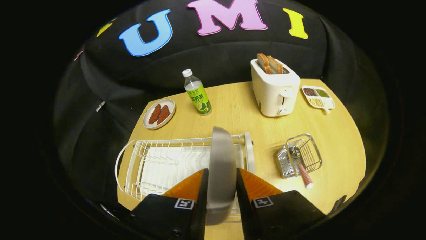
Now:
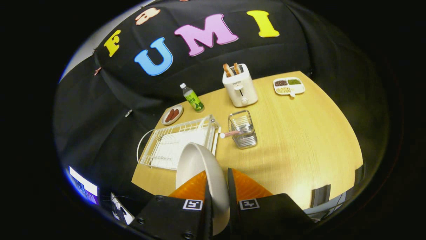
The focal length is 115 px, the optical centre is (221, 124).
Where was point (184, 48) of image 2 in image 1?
[193, 23]
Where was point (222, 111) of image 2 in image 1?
[242, 119]
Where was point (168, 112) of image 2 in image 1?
[152, 108]
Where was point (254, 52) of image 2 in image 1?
[278, 48]
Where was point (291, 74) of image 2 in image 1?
[314, 82]
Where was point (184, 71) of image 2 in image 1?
[184, 53]
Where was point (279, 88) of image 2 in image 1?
[311, 99]
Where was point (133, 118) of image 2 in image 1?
[107, 113]
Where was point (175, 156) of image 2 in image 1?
hidden
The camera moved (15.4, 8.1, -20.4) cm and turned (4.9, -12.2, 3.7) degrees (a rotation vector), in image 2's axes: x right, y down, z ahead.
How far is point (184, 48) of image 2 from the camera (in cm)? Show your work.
Match in image 1: (193, 23)
Lens distortion: too large to triangulate
Depth by eye ≈ 56.1 cm
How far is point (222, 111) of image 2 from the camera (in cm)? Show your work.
Match in image 1: (242, 119)
Lens distortion: small
Without the rotation = (242, 119) rotated by (-4.9, 12.2, -3.7) degrees = (269, 127)
Shift in x = 269 − 222 = 47 px
Pixels from centre = 269 − 221 = 48 px
Depth = (focal length × move right − pixels from centre × move ahead) ÷ shift = (115 × 15.4 − 48 × (-20.4)) ÷ 47 = (1771 − (-979.2)) ÷ 47 = 2750.2 ÷ 47 = 58.5 cm
